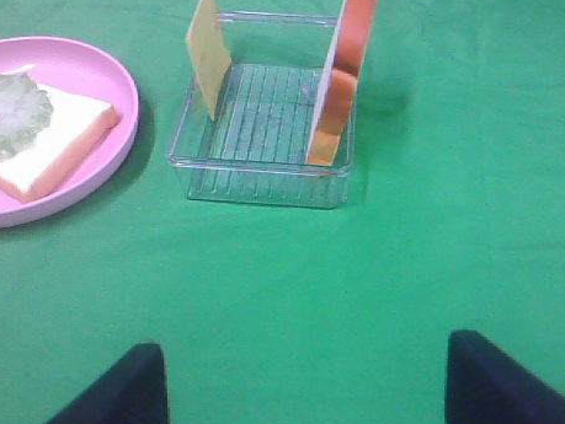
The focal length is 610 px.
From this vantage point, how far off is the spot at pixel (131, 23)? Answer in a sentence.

The depth of the spot at pixel (131, 23) is 62.3 centimetres.

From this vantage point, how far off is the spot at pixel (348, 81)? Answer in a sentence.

The depth of the spot at pixel (348, 81) is 41.3 centimetres.

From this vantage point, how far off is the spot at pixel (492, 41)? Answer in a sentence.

The depth of the spot at pixel (492, 41) is 59.4 centimetres.

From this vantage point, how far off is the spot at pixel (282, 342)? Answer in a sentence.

The depth of the spot at pixel (282, 342) is 39.0 centimetres.

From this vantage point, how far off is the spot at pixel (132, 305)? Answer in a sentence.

The depth of the spot at pixel (132, 305) is 41.0 centimetres.

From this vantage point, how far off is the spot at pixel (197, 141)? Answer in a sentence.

The depth of the spot at pixel (197, 141) is 50.3 centimetres.

